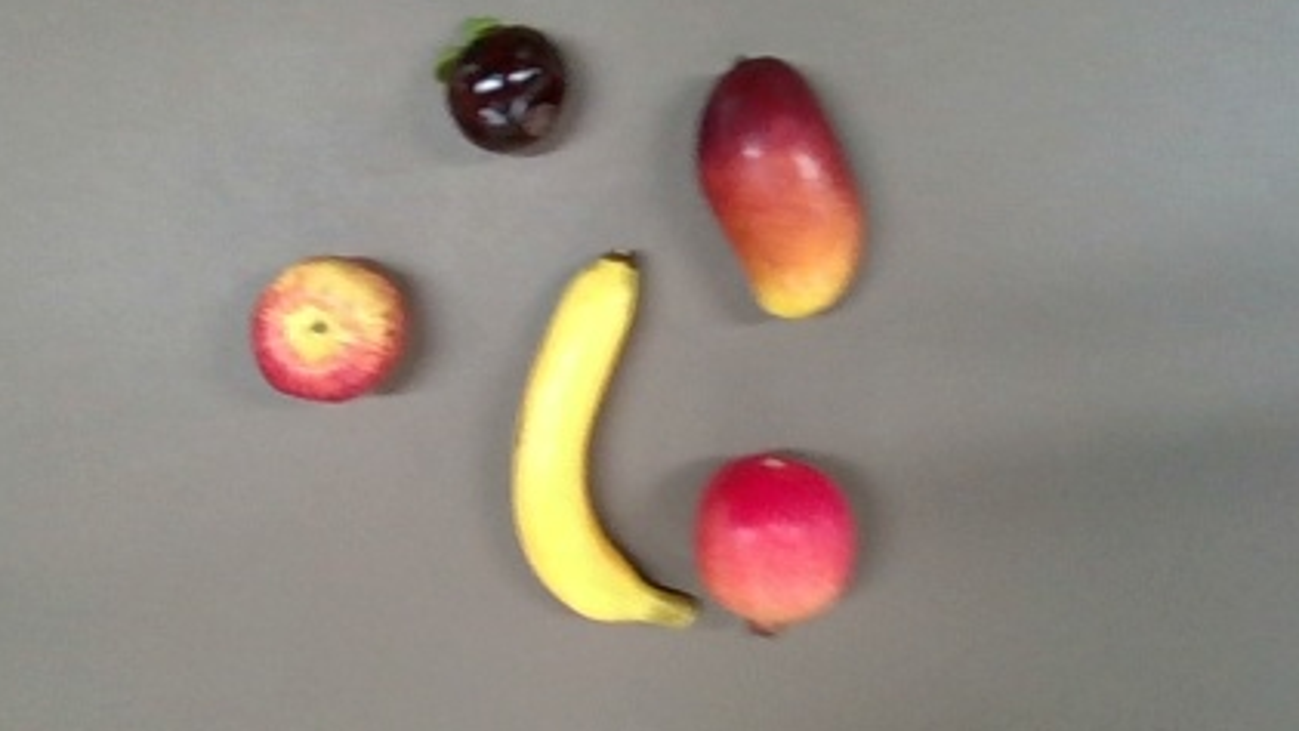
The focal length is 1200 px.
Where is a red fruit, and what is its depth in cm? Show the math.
Pixel: (776, 522)
Endpoints: (748, 459), (801, 620)
Size in pixels = √((801 - 748)² + (620 - 459)²) = 169 px
True size ≈ 7.8 cm
Depth = focal length × true size / size in pixels = 1200 × 7.8 / 169 = 55.4 cm
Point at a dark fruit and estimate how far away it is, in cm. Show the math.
Pixel: (501, 75)
Endpoints: (438, 71), (564, 102)
Size in pixels = √((564 - 438)² + (102 - 71)²) = 130 px
True size ≈ 6.2 cm
Depth = focal length × true size / size in pixels = 1200 × 6.2 / 130 = 57.2 cm
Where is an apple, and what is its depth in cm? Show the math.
Pixel: (331, 322)
Endpoints: (251, 330), (405, 330)
Size in pixels = 405 - 251 = 154 px
True size ≈ 7.4 cm
Depth = focal length × true size / size in pixels = 1200 × 7.4 / 154 = 57.7 cm
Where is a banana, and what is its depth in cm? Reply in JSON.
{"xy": [578, 562], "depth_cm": 59.1}
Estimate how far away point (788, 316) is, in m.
0.570
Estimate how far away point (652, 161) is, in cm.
60.3
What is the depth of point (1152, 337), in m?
0.579
